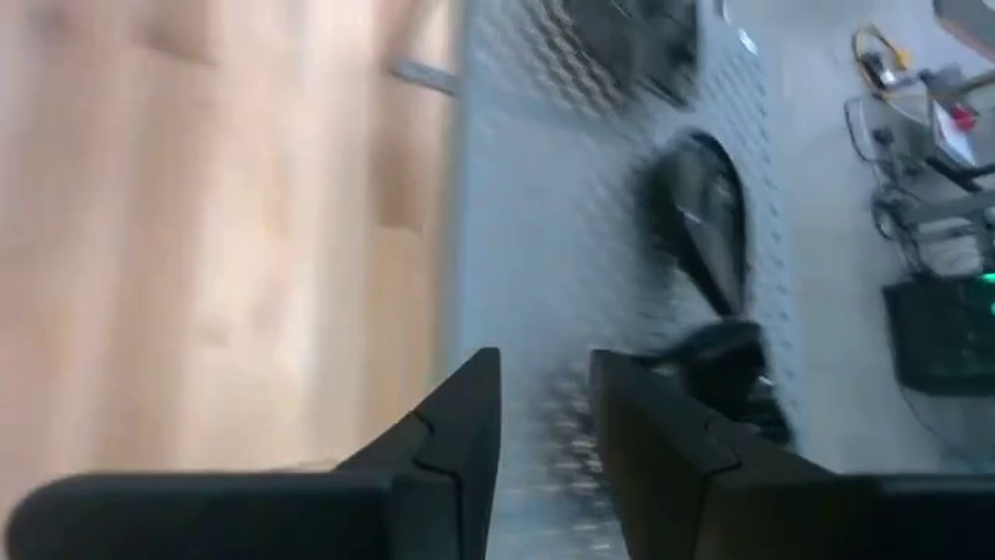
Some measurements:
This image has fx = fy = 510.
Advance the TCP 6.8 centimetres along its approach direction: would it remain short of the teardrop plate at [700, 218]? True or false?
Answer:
true
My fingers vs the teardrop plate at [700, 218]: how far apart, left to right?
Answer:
It comes to 3.3 inches right.
